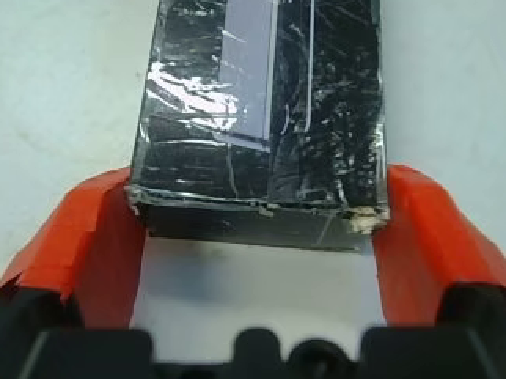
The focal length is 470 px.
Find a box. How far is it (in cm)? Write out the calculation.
Pixel: (260, 139)
Edge pixels: (154, 34), (379, 51)
Apparent span = √((379 - 154)² + (51 - 34)²) = 226 px
Physical span ≈ 5.5 cm
Depth = focal length · physical span / apparent span = 470 · 5.5 / 226 = 11.4 cm
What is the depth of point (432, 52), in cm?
15.7
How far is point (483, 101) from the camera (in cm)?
15.2
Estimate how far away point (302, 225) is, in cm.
11.0
